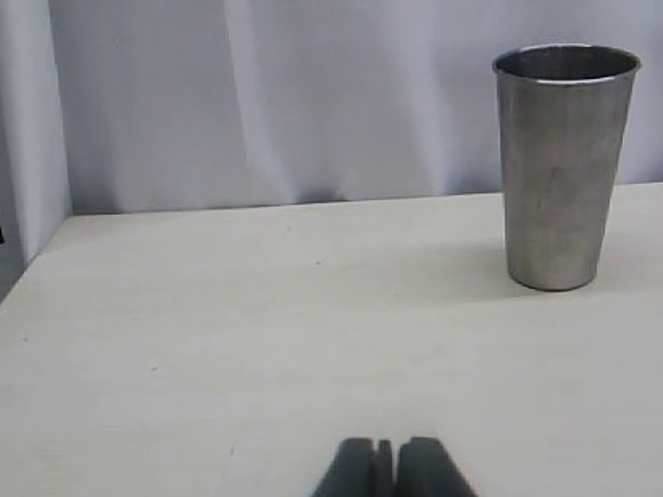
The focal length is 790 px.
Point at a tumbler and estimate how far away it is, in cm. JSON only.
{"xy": [565, 163], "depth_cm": 48.2}
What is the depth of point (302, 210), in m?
0.68
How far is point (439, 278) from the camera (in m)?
0.56
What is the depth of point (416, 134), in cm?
65.8
